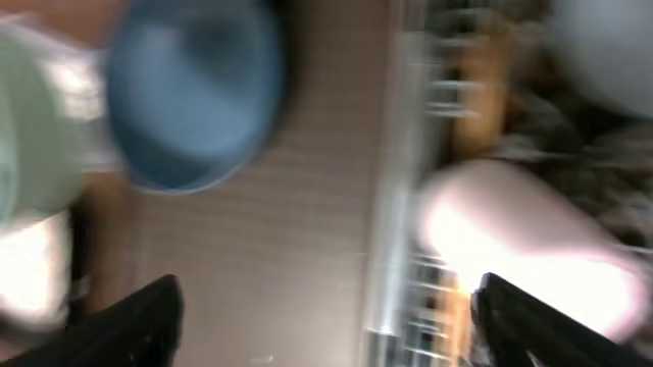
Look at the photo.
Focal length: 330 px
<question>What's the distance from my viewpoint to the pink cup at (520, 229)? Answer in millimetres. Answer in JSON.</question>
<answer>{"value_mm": 148}</answer>
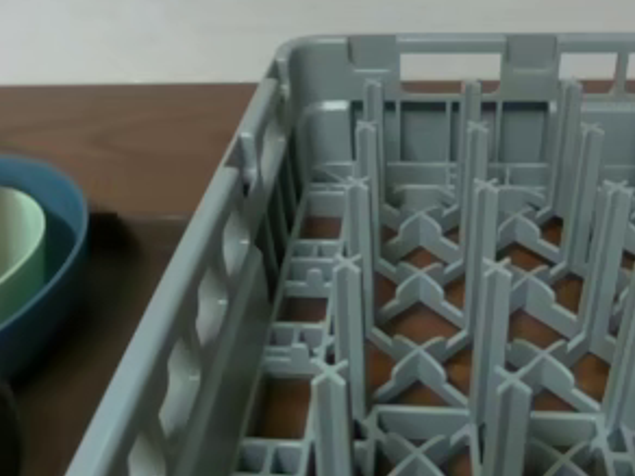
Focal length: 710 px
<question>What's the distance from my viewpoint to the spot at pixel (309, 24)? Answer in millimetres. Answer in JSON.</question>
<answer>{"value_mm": 576}</answer>
